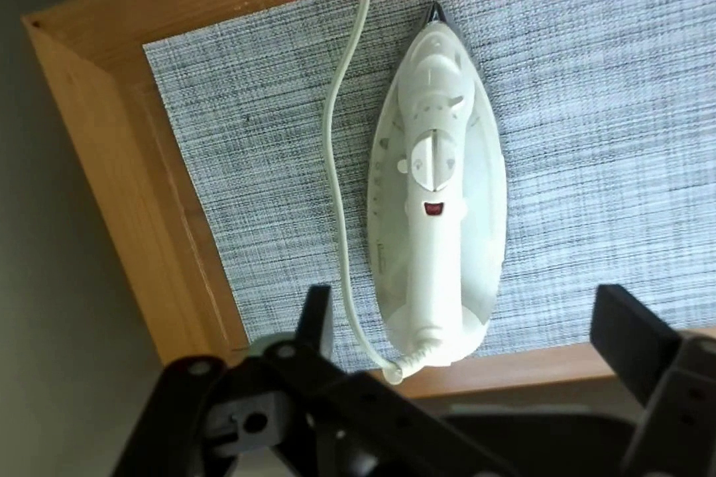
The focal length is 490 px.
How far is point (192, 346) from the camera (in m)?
0.508
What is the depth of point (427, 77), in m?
0.330
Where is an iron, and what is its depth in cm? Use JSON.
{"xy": [434, 259], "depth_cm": 30.7}
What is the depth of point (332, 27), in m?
0.385
